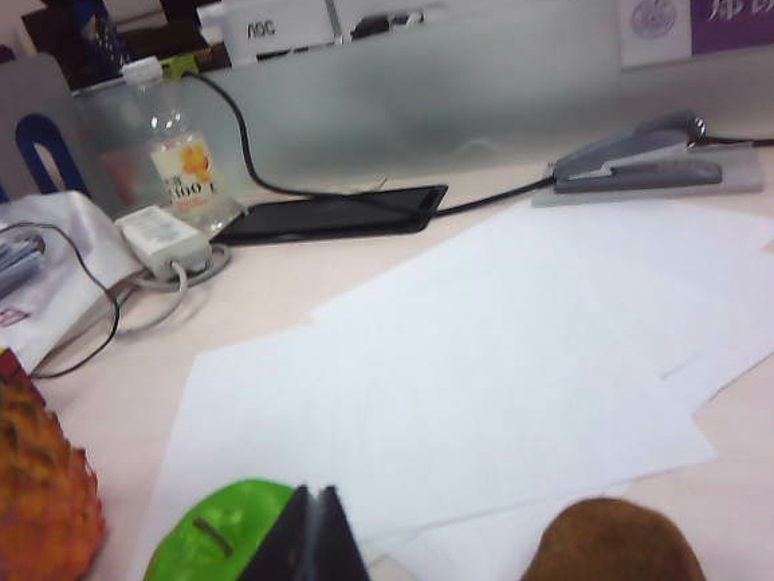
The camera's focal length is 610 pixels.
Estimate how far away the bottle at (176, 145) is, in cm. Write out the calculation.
Real span ~ 6.2 cm
Opposite edges: (151, 158), (200, 133)
Apparent span = sqrt((200 - 151)**2 + (158 - 133)**2) = 55 px
Depth = focal length * real span / apparent span = 610 * 6.2 / 55 = 68.8 cm
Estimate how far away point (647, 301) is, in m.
0.402
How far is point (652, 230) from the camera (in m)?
0.479
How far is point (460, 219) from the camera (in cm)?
58.9
